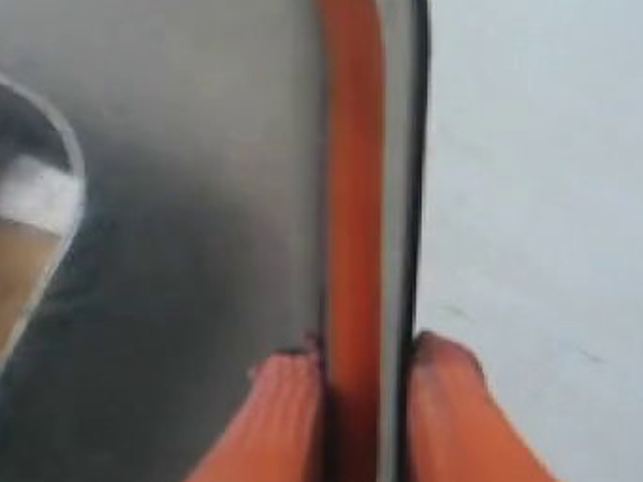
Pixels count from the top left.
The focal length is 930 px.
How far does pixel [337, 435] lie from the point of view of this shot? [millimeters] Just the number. 111
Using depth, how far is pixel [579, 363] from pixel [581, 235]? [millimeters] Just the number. 44
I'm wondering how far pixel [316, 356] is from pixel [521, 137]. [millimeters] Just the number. 240
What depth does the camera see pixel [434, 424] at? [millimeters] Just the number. 97
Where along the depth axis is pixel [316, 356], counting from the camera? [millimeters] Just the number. 112
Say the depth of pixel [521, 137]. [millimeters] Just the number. 334
